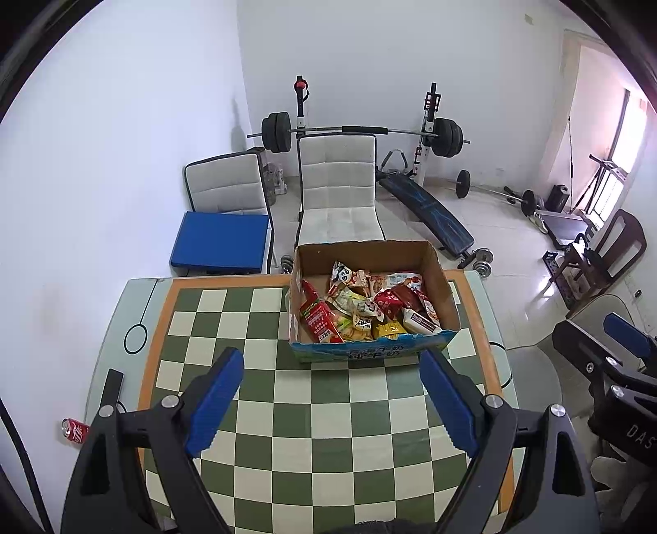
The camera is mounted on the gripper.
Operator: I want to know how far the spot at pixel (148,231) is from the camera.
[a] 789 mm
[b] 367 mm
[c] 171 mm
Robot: [a]
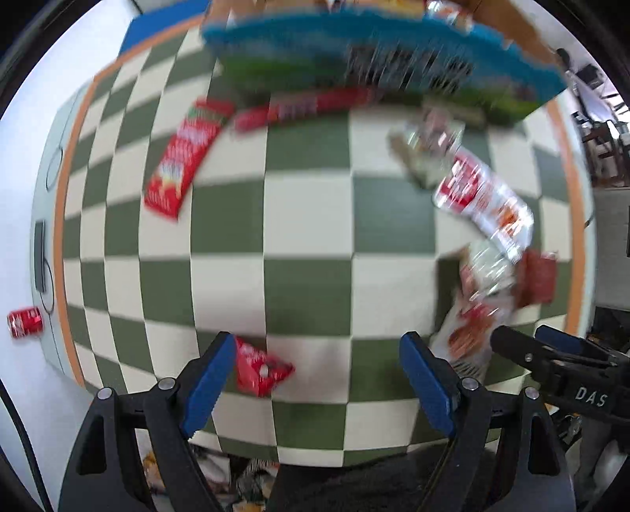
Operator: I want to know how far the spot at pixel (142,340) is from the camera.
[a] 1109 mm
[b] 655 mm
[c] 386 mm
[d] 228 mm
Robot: [d]
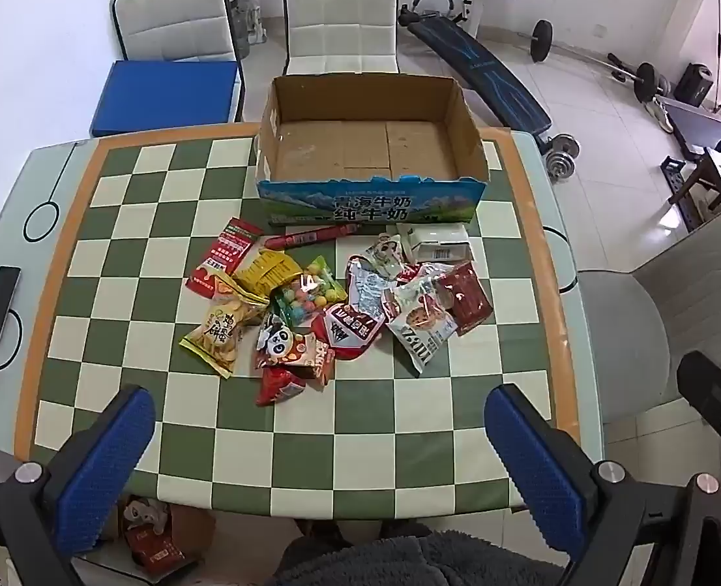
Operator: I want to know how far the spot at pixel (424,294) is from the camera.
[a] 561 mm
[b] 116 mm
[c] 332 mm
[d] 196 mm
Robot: [a]
